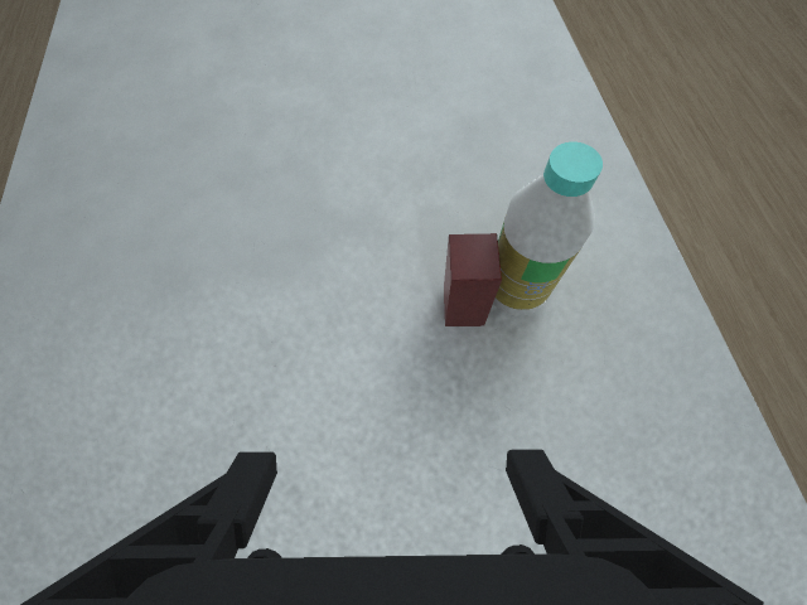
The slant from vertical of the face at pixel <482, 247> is 90°.
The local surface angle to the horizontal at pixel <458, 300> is 90°.
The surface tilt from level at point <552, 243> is 65°.
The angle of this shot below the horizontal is 66°.
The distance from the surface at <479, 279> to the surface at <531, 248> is 4.0 centimetres.
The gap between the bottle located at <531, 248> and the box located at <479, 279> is 0.4 centimetres.
